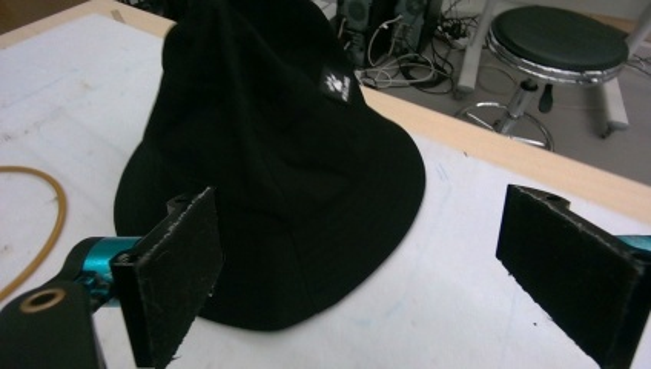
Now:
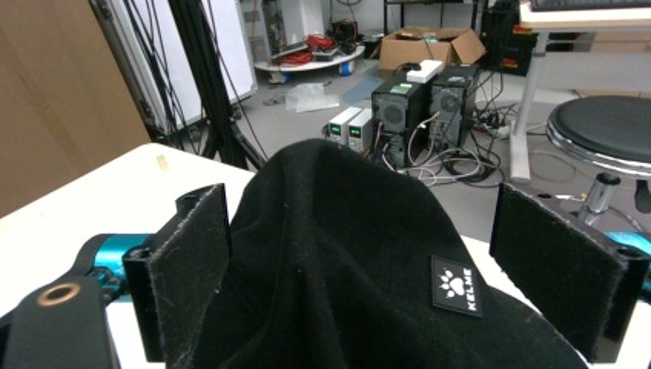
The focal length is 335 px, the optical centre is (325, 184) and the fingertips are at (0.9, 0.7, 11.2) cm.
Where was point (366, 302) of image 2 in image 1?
[261, 52]
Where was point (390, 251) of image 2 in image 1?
[294, 54]
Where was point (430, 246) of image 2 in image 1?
[324, 59]
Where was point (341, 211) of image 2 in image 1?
[255, 12]
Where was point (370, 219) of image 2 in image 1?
[277, 26]
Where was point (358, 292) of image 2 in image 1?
[257, 47]
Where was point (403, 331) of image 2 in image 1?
[280, 69]
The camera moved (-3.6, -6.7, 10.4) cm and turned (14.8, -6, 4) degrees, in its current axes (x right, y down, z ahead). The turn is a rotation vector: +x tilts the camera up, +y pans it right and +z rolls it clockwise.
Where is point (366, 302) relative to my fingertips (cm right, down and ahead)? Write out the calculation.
Match in image 1: (261, 52)
Lens distortion: small
Corrected for the turn = (261, 52) rotated by (-14.8, 6, -4) degrees = (294, 149)
Parallax in y = 149 − 302 = -153 px
Pixels from centre = 149 − 184 = -35 px
Depth = (focal length × move down − pixels from centre × move ahead) ÷ parallax = (335 × (-6.7) − (-35) × 10.4) ÷ (-153) = (-2244.5 − (-364)) ÷ (-153) = -1880.5 ÷ (-153) = 12.3 cm
Right of the camera = (x − centre x) × depth ÷ focal length = (366 − 325) × 12.3 ÷ 335 = 1.5 cm
Down from the camera = (y − centre y) × depth ÷ focal length = (302 − 184) × 12.3 ÷ 335 = 4.3 cm
Offset = (right, down, depth) − fingertips = (1.5, 4.3, 12.3) − (0.9, 0.7, 11.2) = (0.6, 3.6, 1.1) cm
If I closed now, would that point be between the fingertips? no
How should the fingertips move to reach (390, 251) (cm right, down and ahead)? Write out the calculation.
Match in image 1: (294, 54)
Lens distortion: small
Corrected for the turn = (294, 54) rotated by (-14.8, 6, -4) degrees = (325, 148)
Parallax in y = 148 − 251 = -103 px
Pixels from centre = 148 − 184 = -36 px
Depth = (focal length × move down − pixels from centre × move ahead) ÷ parallax = (335 × (-6.7) − (-36) × 10.4) ÷ (-103) = (-2244.5 − (-374.4)) ÷ (-103) = -1870.1 ÷ (-103) = 18.2 cm
Right of the camera = (x − centre x) × depth ÷ focal length = (390 − 325) × 18.2 ÷ 335 = 3.5 cm
Down from the camera = (y − centre y) × depth ÷ focal length = (251 − 184) × 18.2 ÷ 335 = 3.6 cm
Offset = (right, down, depth) − fingertips = (3.5, 3.6, 18.2) − (0.9, 0.7, 11.2) = (2.6, 2.9, 7.0) cm
If I closed now, would that point be between the fingertips? no
